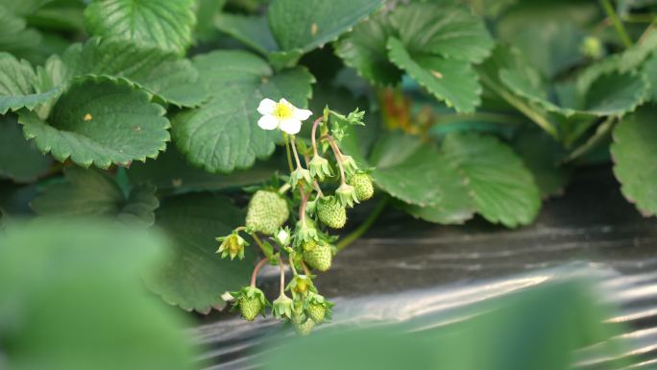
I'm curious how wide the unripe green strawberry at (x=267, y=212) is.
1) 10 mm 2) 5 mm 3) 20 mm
3)
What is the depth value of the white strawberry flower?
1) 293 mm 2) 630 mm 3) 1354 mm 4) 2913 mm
2)
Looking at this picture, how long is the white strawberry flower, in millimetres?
24 mm.
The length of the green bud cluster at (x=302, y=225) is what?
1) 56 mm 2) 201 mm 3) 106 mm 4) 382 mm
3)
